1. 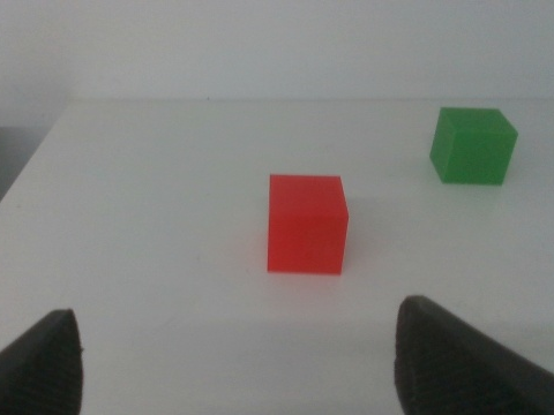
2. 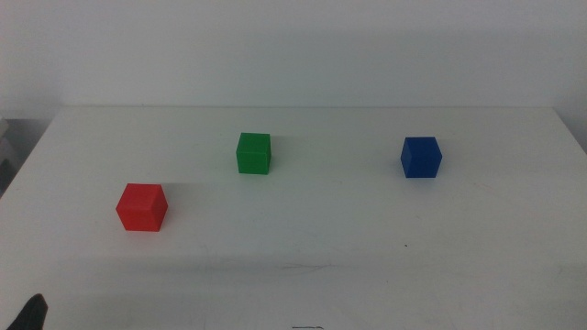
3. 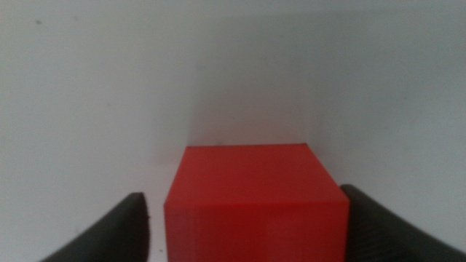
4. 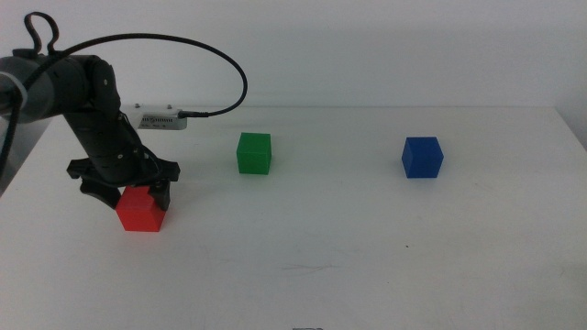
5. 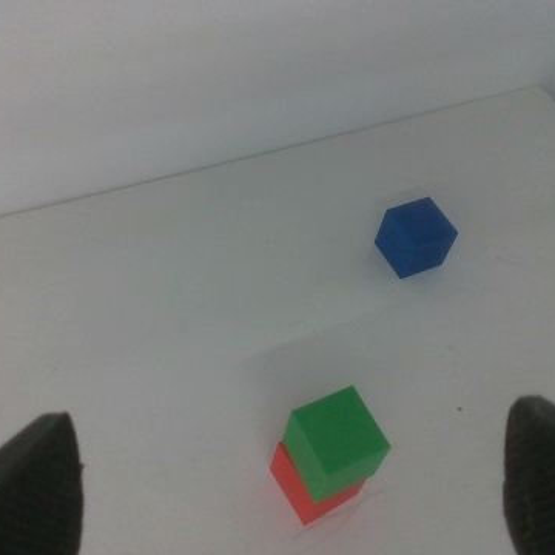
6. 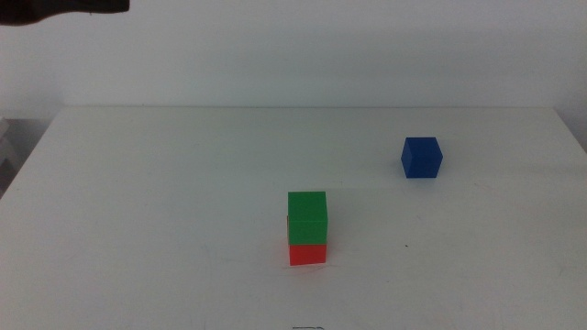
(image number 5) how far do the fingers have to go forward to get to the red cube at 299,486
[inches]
12.5 inches
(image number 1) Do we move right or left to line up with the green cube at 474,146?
Right
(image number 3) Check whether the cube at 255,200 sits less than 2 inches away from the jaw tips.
Yes
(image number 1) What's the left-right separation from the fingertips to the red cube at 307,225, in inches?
Right by 2.0 inches
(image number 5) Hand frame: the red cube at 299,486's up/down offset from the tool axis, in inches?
Down by 9.8 inches
